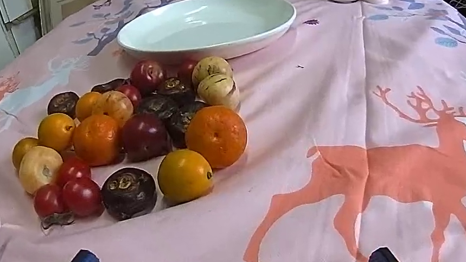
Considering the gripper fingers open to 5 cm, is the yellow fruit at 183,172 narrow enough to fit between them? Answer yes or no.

Yes.

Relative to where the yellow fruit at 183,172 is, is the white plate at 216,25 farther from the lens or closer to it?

farther

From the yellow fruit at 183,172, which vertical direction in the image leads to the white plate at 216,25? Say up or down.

up

